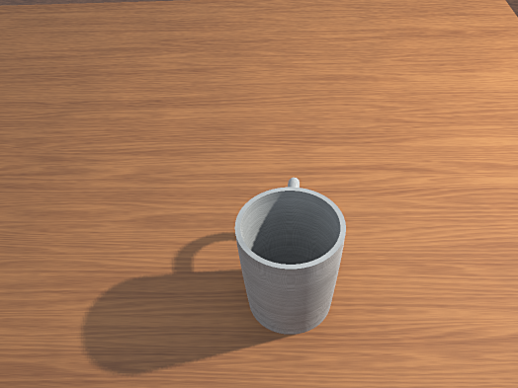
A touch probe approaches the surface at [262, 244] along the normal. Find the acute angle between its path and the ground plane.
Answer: 3 degrees
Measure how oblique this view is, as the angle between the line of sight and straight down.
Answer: 46 degrees
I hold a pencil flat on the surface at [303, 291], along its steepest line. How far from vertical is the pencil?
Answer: 3 degrees
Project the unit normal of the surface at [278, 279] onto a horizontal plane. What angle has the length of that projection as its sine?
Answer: 88 degrees
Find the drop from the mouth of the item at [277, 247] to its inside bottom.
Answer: 87 millimetres
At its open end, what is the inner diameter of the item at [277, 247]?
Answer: 74 millimetres
